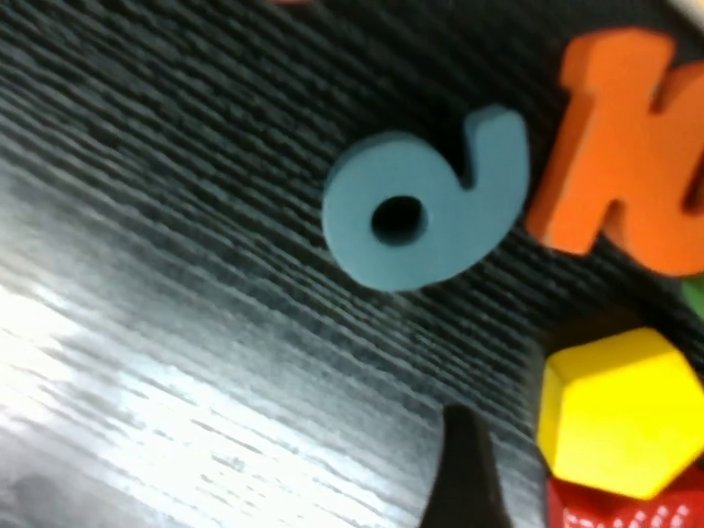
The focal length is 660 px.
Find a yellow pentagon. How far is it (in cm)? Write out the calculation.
Pixel: (622, 404)
Edge pixels: (620, 334), (620, 494)
Span in the image = 494 − 334 = 160 px
Real span ≈ 3.5 cm
Depth = focal length × real span / span in the image = 660 × 3.5 / 160 = 14.4 cm
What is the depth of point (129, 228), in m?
0.129
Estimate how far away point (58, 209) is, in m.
0.126
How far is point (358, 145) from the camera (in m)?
0.122
